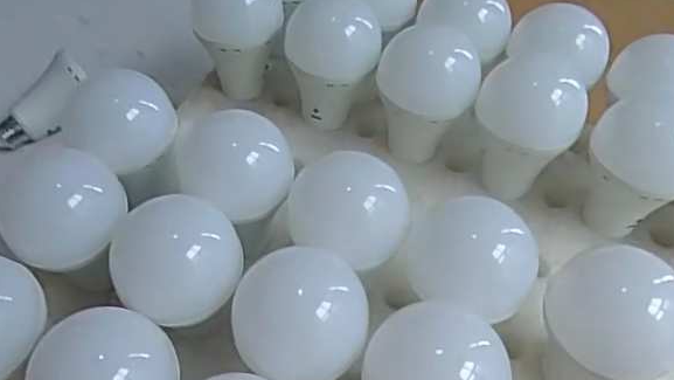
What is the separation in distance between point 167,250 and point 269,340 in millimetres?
68

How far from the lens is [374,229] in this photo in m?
0.352

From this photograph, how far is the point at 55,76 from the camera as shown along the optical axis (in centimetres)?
55.0

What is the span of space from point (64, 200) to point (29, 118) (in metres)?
0.243

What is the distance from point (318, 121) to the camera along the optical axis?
0.491 meters

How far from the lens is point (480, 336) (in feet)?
1.010

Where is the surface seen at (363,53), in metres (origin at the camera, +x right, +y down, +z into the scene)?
(0.018, -0.092, 0.448)

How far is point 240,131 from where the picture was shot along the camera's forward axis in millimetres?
374

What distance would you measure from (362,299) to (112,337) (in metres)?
0.117

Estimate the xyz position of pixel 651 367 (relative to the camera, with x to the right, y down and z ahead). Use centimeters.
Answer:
(14.5, 8.2, 31.8)

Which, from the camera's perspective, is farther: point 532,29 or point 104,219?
point 532,29

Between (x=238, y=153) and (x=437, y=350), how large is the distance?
0.494ft

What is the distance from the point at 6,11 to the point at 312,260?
54.7 cm

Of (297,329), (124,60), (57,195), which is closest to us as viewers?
(297,329)

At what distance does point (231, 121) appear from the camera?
0.383 meters

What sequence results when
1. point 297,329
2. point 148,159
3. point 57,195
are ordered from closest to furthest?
point 297,329 < point 57,195 < point 148,159

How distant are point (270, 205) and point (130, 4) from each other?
0.456m

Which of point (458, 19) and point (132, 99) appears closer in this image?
point (132, 99)

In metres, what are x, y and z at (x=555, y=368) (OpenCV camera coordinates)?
(0.124, 0.102, 0.389)

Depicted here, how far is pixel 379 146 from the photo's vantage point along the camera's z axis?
49.3 centimetres

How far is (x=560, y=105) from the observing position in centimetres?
41.2

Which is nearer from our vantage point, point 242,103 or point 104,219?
point 104,219

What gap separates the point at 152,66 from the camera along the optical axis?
0.645 m
